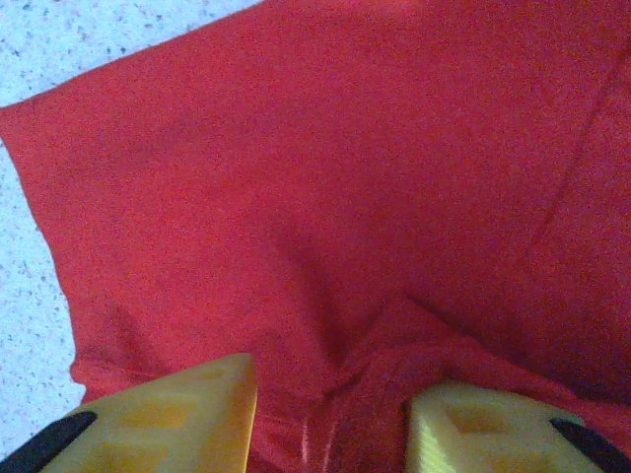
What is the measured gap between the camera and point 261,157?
0.125 m

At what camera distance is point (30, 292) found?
186mm

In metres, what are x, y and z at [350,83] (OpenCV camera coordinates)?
(0.010, -0.045, 0.113)

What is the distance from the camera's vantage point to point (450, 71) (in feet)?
0.335

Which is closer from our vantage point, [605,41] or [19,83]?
[605,41]

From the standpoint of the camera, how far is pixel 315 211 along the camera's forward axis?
122mm

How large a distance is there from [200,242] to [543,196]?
108 millimetres

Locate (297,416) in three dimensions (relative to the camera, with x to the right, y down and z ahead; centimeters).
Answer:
(-0.6, 6.0, 12.7)

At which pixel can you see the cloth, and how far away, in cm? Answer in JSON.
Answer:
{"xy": [346, 177], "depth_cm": 11.7}

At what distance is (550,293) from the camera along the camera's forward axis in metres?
0.099

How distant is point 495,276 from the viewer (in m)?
0.105

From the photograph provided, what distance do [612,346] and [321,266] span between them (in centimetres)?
7.9

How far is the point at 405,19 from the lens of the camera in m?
0.105

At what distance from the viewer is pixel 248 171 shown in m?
0.127

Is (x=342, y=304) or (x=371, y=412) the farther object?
(x=342, y=304)

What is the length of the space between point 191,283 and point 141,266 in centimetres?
2.4

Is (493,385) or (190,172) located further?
(190,172)

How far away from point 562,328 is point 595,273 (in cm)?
1.6
